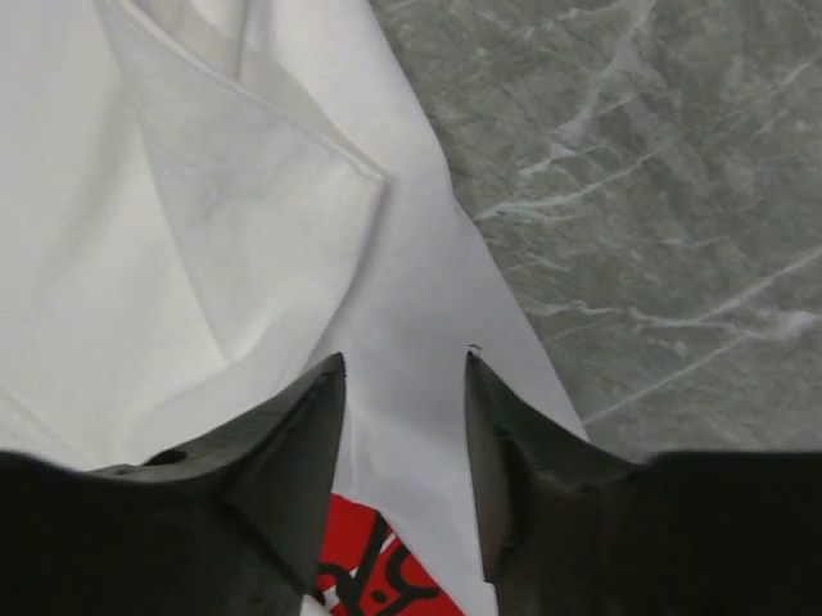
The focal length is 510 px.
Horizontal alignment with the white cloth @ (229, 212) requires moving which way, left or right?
Left.
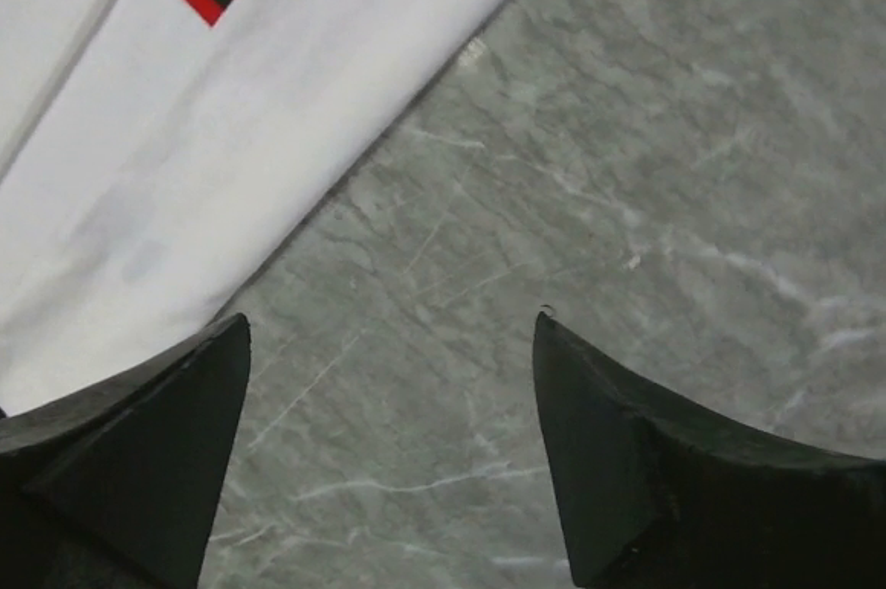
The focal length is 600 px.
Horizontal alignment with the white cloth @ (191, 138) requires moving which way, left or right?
Left.
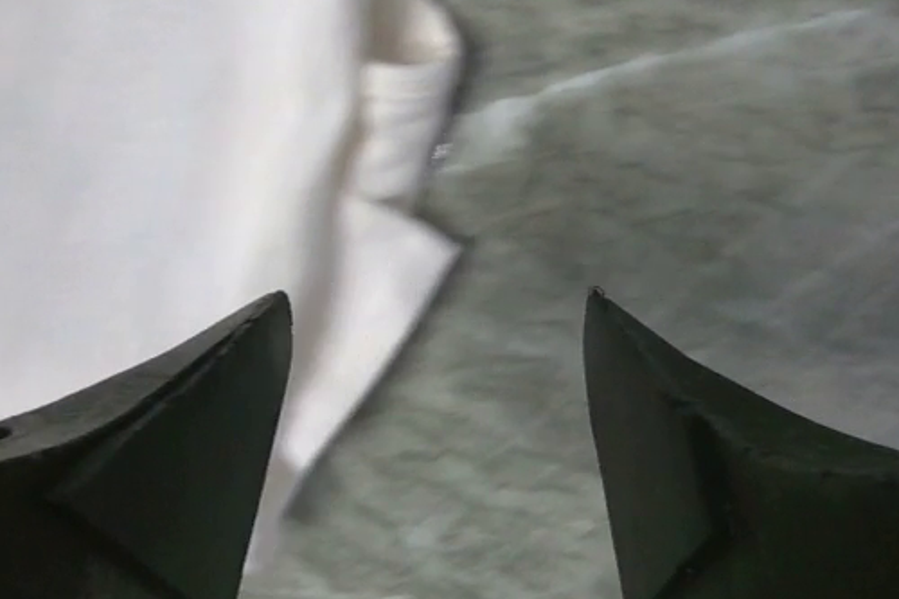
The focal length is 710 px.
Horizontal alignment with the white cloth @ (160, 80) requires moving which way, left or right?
Left.
